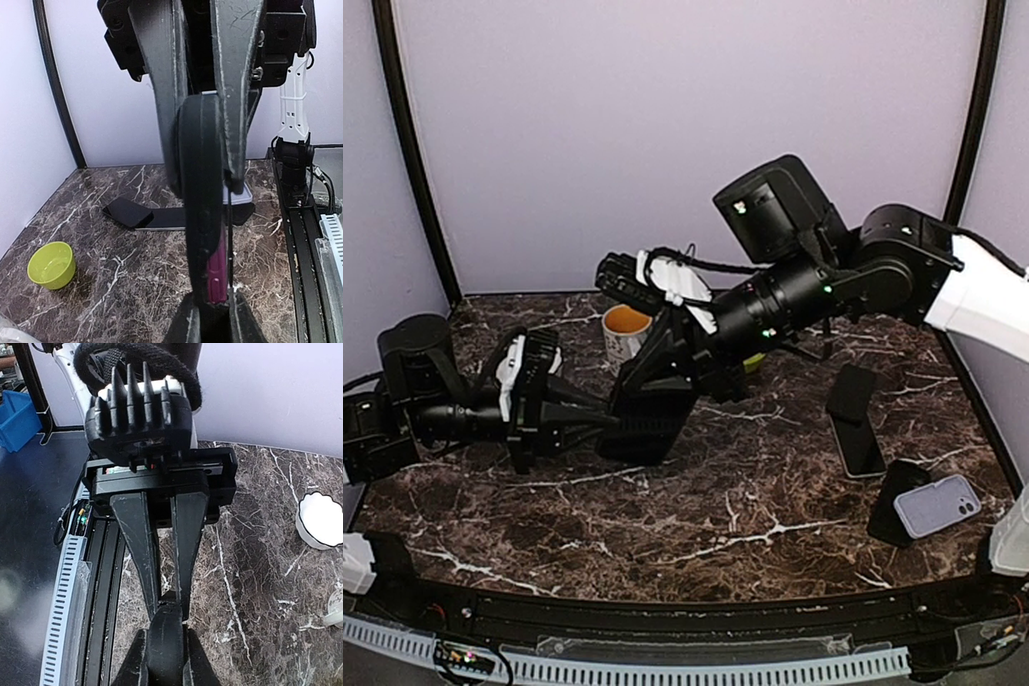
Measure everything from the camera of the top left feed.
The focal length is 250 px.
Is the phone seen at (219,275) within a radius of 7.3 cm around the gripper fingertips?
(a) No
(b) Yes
b
